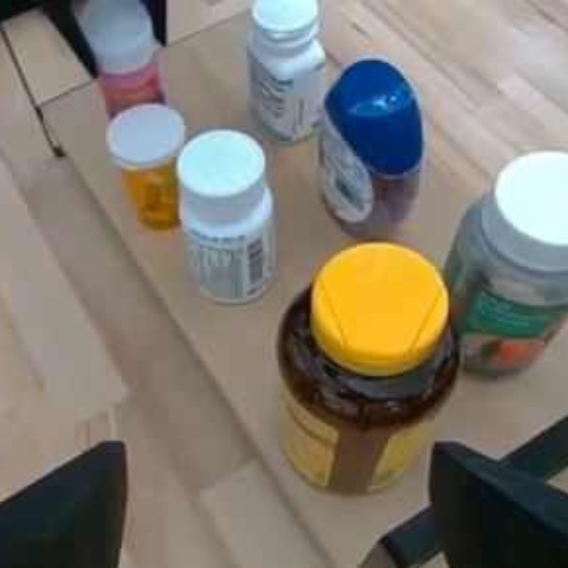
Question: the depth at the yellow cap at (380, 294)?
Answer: About 22.1 cm

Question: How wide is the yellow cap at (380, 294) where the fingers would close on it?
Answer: About 4.6 cm

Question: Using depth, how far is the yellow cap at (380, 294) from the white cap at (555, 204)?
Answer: About 9.5 cm

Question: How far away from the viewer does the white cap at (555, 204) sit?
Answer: About 25.6 cm

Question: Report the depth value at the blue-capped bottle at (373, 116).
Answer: About 31.9 cm

